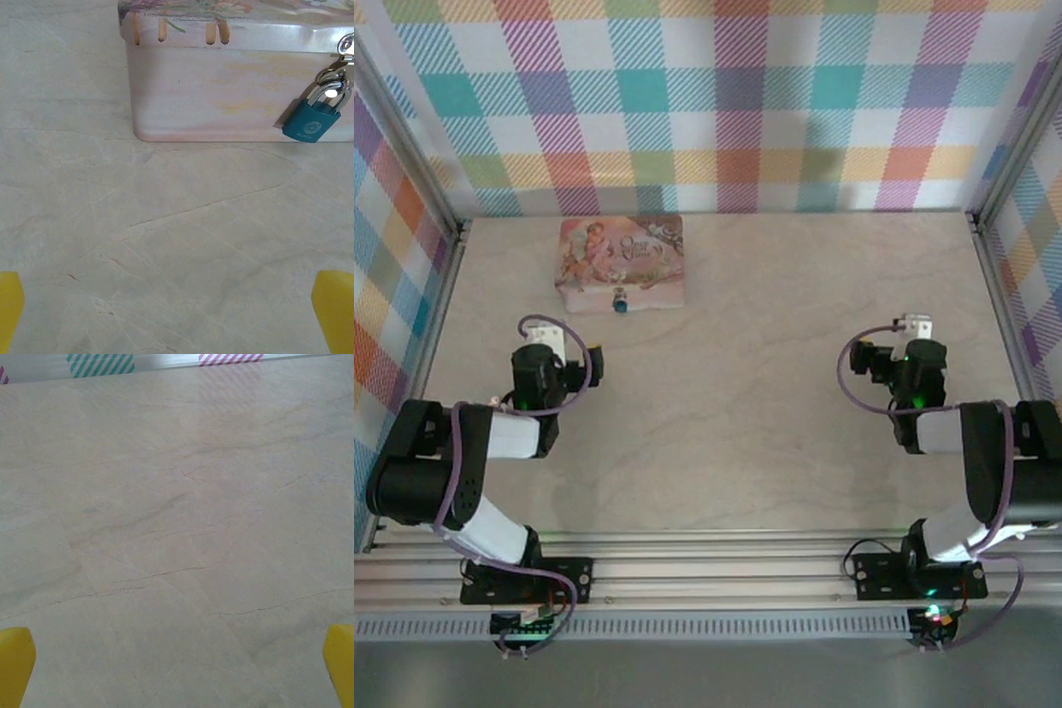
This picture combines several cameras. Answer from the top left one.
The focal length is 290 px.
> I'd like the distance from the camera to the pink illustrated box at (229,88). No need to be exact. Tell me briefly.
I'd say 17 cm.
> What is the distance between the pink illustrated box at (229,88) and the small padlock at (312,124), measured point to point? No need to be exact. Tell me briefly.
I'd say 6 cm.
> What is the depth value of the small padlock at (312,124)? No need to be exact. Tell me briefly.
Maybe 18 cm.
